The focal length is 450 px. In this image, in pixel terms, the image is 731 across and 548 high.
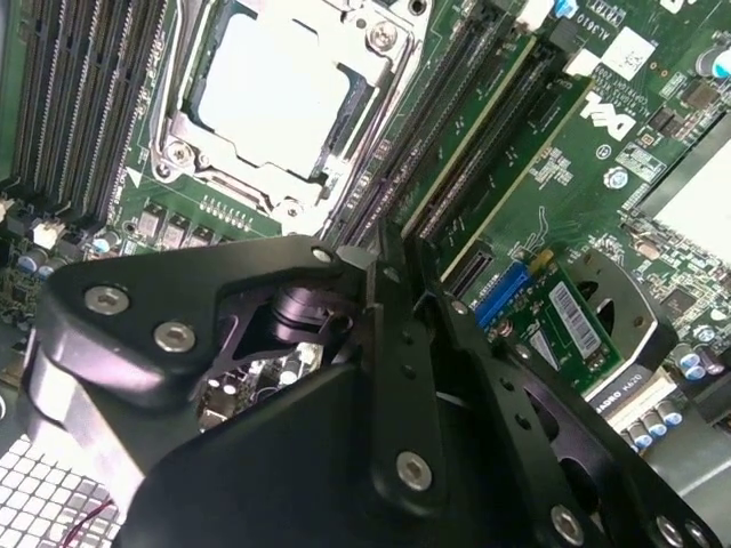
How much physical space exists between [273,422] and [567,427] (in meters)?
0.071

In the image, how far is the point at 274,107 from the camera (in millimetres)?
154

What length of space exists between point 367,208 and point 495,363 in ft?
0.300

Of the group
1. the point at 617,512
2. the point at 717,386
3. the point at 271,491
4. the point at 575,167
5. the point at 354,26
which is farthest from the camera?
the point at 717,386

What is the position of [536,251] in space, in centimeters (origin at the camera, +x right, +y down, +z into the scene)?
(7.0, -0.8, 18.3)

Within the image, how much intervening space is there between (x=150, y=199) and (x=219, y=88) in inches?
2.29

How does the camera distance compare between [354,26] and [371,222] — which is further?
[371,222]

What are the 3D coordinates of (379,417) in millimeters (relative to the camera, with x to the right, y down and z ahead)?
(3, 23, 71)

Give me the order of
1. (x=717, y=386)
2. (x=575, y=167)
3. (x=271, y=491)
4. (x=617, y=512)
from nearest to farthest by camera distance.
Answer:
(x=271, y=491), (x=617, y=512), (x=575, y=167), (x=717, y=386)

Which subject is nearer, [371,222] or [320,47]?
[320,47]

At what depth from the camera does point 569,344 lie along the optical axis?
5.47 inches

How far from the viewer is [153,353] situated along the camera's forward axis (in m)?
0.067

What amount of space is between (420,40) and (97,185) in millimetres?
133

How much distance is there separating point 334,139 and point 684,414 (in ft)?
0.688

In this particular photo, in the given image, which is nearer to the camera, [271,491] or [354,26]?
[271,491]

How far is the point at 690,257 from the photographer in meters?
0.179

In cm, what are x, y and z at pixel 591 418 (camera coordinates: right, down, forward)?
(5.4, 3.5, 10.6)

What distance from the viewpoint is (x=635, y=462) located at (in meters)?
0.096

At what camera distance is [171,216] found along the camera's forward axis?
185mm

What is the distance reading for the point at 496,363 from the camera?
4.06 inches

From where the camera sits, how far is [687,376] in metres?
0.200

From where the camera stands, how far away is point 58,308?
67 millimetres

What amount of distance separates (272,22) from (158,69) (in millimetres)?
45
